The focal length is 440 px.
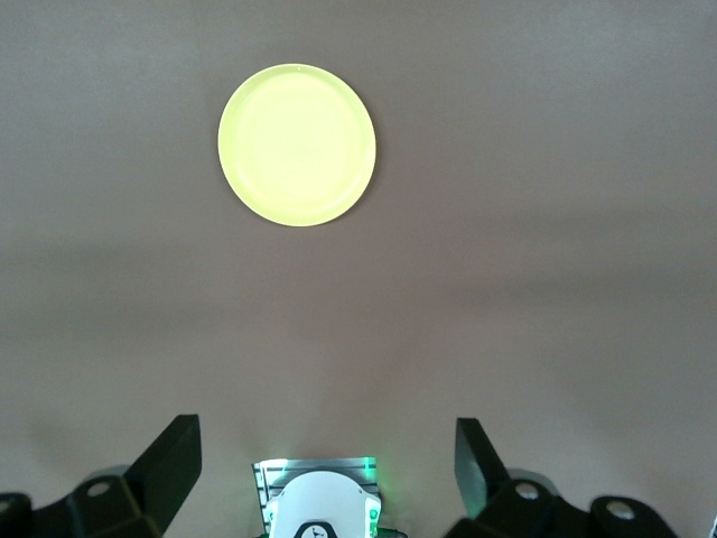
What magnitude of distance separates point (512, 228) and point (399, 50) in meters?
0.256

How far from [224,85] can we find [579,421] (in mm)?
685

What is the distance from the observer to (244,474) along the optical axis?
69.3 cm

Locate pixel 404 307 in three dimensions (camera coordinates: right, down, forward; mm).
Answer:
(60, 51, 595)

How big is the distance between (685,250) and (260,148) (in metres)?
0.565

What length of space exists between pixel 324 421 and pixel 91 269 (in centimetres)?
39.2

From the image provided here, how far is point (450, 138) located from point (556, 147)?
0.129m

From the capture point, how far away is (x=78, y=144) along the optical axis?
522mm

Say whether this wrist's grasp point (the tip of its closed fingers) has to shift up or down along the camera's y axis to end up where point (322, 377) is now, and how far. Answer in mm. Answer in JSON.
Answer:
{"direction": "down", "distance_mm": 95}

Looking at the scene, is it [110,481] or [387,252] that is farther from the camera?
[387,252]

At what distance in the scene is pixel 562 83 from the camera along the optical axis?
0.500m

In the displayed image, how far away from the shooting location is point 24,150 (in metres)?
0.525

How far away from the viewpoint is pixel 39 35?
483 millimetres

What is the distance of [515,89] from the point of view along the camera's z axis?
19.76 inches

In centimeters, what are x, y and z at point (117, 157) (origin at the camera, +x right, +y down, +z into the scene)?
(-30.0, -13.9, 52.8)

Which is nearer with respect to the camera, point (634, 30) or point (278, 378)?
point (634, 30)

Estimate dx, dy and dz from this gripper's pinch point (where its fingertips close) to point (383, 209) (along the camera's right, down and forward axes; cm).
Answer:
(3.9, -13.8, 38.6)

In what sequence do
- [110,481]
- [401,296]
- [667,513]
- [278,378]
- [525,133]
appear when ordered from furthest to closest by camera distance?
[667,513] → [278,378] → [401,296] → [525,133] → [110,481]

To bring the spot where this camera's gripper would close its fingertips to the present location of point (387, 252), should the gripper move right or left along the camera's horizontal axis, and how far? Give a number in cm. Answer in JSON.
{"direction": "right", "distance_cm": 4.4}

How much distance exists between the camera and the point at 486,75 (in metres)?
0.497

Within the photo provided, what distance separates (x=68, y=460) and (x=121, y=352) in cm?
23.0

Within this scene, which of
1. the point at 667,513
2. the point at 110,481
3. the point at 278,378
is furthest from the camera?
the point at 667,513

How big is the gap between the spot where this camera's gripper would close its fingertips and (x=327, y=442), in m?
0.550

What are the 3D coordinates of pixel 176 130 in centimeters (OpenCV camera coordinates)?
(-22.2, -16.8, 51.7)

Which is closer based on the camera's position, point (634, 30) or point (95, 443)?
point (634, 30)

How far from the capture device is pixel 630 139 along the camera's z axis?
20.51 inches

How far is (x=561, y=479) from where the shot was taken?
697mm
